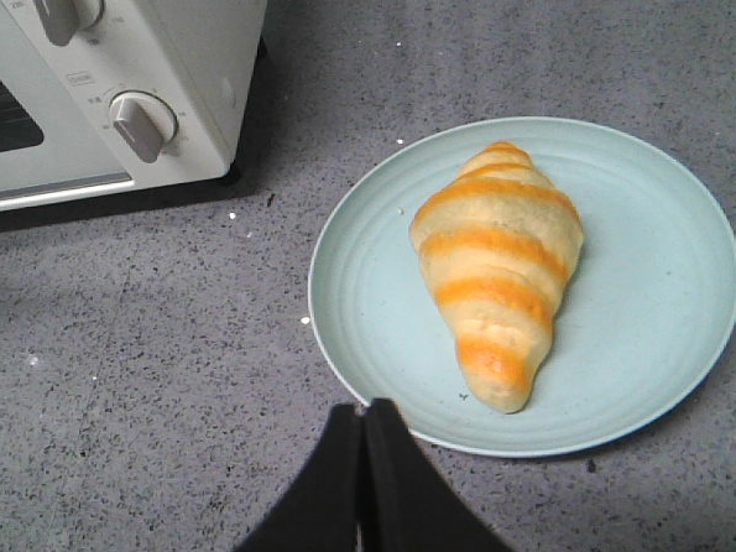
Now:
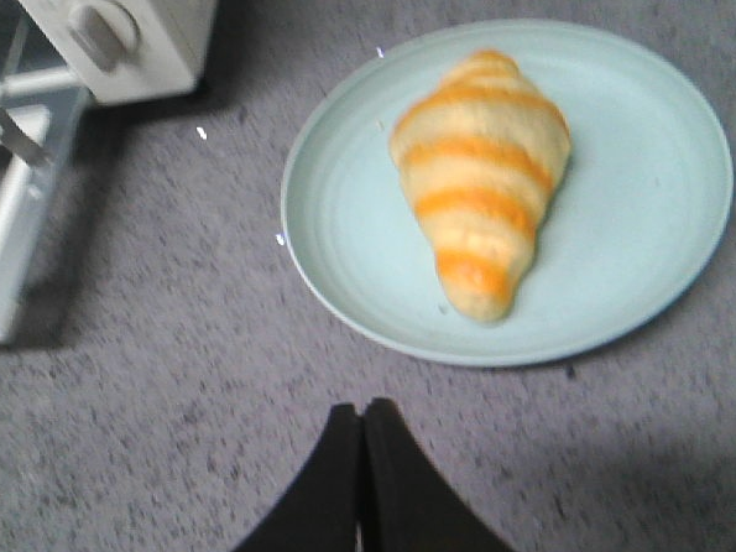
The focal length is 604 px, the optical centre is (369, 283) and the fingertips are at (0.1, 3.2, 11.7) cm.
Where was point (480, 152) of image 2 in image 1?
[497, 243]
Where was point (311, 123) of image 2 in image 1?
[336, 208]
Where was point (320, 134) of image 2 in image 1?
[345, 220]
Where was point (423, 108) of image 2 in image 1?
[442, 197]
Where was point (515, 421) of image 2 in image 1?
[536, 514]
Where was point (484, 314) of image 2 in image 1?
[504, 404]
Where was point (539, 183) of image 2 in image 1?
[555, 274]
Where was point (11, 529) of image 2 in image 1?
out of view
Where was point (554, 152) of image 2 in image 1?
[568, 244]
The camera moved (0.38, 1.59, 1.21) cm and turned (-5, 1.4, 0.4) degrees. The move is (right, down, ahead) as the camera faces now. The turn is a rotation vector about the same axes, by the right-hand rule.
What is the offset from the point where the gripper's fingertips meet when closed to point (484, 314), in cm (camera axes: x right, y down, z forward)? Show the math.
Match in image 1: (504, 404)
Lens distortion: small
With the camera's turn undone = (504, 404) rotated by (5, -1.4, -0.4) degrees = (488, 349)
Shift in y = 349 - 314 = 35 px
Pixels from centre = 349 - 283 = 66 px
Depth = (focal length * move down - pixels from centre * move ahead) / shift = (604 * 1.59 - 66 * 1.21) / 35 = (960.36 - 79.86) / 35 = 880.5 / 35 = 25.2 cm
Right of the camera = (x - centre x) * depth / focal length = (484 - 369) * 25.2 / 604 = 4.8 cm
Down from the camera = (y - centre y) * depth / focal length = (314 - 283) * 25.2 / 604 = 1.3 cm
Offset = (right, down, depth) - fingertips = (4.8, 1.3, 25.2) - (0.1, 3.2, 11.7) = (4.7, -1.9, 13.5) cm
Between the fingers? no
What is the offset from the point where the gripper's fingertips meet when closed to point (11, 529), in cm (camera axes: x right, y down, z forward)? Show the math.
Match in image 1: out of view, so can't triangulate
Depth: about 26.9 cm
Right of the camera: about -15.8 cm
Down from the camera: about 10.8 cm
Offset = (right, down, depth) - fingertips = (-15.8, 10.8, 26.9) - (0.1, 3.2, 11.7) = (-15.9, 7.6, 15.2) cm
Between the fingers? no
